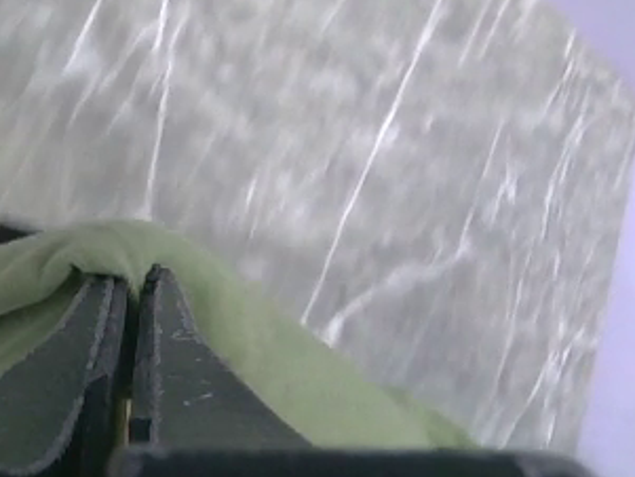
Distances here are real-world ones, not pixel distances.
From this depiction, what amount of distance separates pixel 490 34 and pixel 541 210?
15.1 centimetres

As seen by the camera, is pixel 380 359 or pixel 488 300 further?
pixel 488 300

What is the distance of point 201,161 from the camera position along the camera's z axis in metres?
0.38

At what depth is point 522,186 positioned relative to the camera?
62.7 cm

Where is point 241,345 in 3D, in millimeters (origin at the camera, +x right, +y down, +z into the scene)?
(-17, 23, 181)

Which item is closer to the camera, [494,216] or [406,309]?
[406,309]

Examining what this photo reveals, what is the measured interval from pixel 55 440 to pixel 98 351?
0.03 meters

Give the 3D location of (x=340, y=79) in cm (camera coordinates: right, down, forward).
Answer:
(1.2, -8.7, 45.4)

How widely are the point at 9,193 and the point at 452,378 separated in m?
0.36

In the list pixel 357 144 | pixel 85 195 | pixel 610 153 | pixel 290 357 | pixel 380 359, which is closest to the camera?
pixel 290 357

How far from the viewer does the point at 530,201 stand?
0.64 metres

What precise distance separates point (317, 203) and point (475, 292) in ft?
0.61

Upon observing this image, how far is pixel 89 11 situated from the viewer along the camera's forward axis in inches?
12.79

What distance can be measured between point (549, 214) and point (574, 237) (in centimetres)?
5.0

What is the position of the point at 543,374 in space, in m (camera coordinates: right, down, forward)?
(0.172, 0.105, 0.689)

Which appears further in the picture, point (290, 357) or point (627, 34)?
point (627, 34)

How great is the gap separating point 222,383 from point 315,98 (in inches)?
14.17

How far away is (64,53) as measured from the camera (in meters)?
0.32

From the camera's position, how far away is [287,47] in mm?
420

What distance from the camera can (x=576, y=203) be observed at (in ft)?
2.30

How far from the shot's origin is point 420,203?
0.53 metres

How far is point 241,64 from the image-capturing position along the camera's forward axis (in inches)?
15.58

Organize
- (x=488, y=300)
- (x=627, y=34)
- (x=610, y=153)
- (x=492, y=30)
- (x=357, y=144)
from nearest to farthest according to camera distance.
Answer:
(x=357, y=144) < (x=492, y=30) < (x=488, y=300) < (x=627, y=34) < (x=610, y=153)
